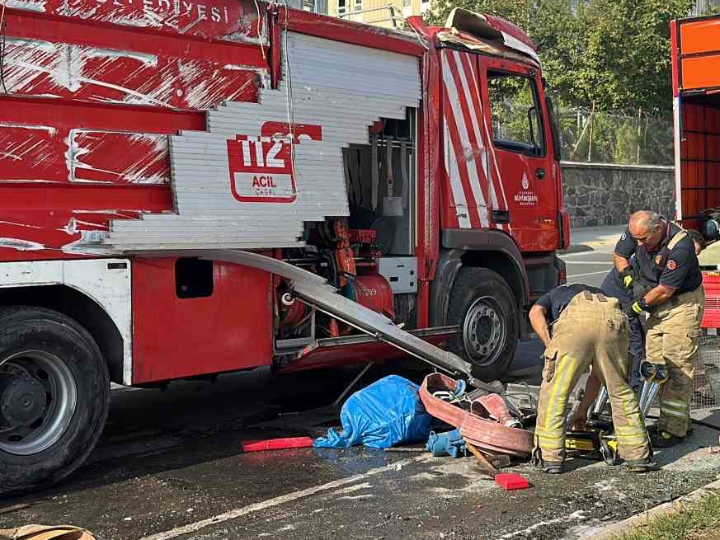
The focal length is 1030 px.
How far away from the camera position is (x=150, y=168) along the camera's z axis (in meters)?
5.72

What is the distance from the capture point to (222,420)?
23.2 ft

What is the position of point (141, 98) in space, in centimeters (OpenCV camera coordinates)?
(-119, -94, 565)

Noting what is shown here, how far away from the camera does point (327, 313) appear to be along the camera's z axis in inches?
263

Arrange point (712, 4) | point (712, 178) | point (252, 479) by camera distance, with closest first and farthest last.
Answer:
1. point (252, 479)
2. point (712, 178)
3. point (712, 4)

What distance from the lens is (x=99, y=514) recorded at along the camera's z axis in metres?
5.01

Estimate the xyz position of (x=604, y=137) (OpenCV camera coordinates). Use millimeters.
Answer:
(6238, -3381, 25834)

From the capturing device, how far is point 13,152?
203 inches

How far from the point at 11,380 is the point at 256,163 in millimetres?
1873

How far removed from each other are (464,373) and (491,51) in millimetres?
2698

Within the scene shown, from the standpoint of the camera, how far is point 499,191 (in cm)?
825

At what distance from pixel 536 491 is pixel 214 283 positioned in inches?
86.2

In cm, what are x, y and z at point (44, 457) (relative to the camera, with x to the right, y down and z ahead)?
(-160, 95, 534)

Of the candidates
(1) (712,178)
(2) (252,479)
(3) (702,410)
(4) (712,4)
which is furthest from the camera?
(4) (712,4)

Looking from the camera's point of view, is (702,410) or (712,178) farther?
(712,178)

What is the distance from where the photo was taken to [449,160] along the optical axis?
306 inches

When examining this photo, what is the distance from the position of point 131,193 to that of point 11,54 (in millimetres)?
947

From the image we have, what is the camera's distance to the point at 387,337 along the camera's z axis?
696 cm

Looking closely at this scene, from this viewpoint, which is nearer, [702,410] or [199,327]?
[199,327]

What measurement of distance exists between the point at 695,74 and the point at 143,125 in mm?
6451

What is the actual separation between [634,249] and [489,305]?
79.9 inches

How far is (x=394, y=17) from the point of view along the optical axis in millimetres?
7879
